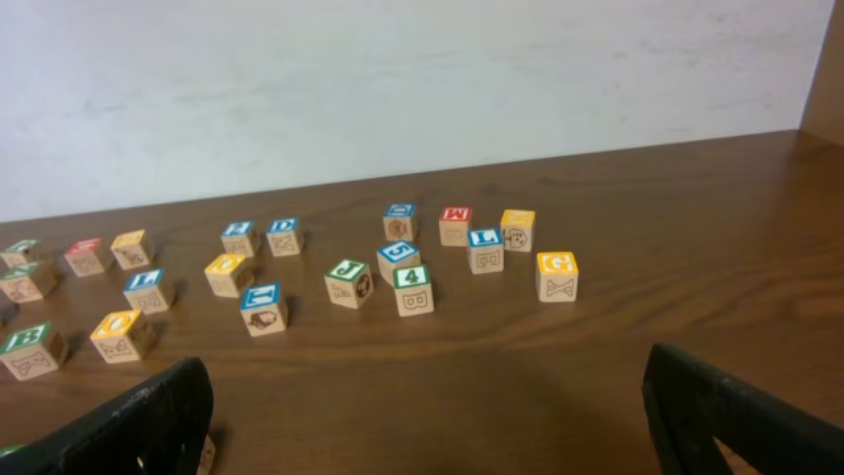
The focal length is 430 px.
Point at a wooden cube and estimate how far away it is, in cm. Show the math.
Pixel: (350, 284)
Endpoints: (326, 283), (372, 283)
Size in the image = 372 - 326 = 46 px
Actual size ≈ 4.1 cm
Depth = focal length * actual size / size in the image = 430 * 4.1 / 46 = 38.3 cm
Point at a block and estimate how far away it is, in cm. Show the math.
Pixel: (33, 354)
Endpoints: (25, 328), (42, 374)
Size in the image = sqrt((42 - 25)^2 + (374 - 328)^2) = 49 px
Actual size ≈ 4.1 cm
Depth = focal length * actual size / size in the image = 430 * 4.1 / 49 = 36.0 cm
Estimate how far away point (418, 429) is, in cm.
27.0
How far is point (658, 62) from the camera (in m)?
0.567
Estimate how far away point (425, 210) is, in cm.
52.3
